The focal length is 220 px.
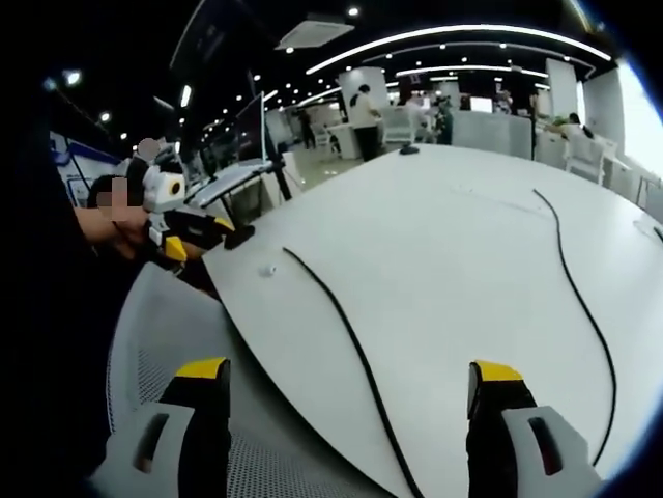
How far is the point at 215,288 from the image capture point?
16.19 inches

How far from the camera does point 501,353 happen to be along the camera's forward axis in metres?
0.18

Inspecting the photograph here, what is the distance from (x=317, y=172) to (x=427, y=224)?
375.8cm

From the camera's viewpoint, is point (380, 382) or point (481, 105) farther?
point (481, 105)

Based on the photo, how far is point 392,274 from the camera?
330 mm

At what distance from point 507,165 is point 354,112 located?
298.2 cm

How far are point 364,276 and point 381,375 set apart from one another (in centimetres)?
16.4

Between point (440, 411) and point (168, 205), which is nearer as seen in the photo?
point (440, 411)

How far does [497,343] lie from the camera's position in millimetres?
192

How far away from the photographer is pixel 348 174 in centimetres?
81.0

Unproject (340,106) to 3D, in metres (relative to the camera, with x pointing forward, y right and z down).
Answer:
(4.724, -0.043, -3.924)

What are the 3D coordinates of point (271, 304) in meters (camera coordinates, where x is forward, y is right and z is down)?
(0.338, -0.113, 0.076)

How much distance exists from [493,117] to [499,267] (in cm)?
98.4

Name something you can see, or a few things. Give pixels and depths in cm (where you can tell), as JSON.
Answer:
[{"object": "mesh chair seat", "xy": [206, 342]}, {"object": "gland", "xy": [268, 272], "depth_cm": 41.0}]

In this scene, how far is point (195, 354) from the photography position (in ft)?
0.73

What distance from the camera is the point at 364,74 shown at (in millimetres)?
4083

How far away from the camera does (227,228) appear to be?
1.136 feet

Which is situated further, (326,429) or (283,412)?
(283,412)
